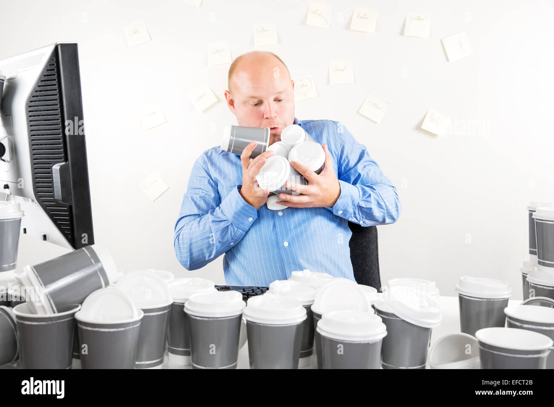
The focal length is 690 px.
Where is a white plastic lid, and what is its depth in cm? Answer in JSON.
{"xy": [352, 325], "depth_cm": 95.9}
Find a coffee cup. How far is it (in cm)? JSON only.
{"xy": [482, 303], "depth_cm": 112.8}
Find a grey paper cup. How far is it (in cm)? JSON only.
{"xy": [109, 343], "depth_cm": 97.6}
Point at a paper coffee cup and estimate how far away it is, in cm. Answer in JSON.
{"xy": [306, 303], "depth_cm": 108.4}
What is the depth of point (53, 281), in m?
1.00
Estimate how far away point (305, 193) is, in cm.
151.9
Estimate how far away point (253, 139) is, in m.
1.48
